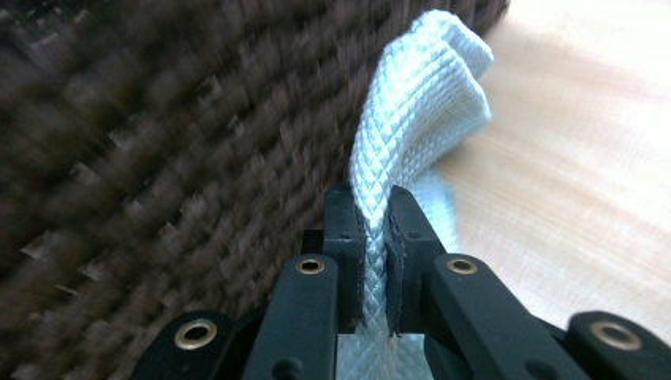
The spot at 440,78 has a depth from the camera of 9.3 cm.
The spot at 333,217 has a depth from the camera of 8.4 cm.
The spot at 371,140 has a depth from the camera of 9.1 cm.
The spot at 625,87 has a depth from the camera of 15.7 cm.
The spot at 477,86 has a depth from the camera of 10.9 cm.
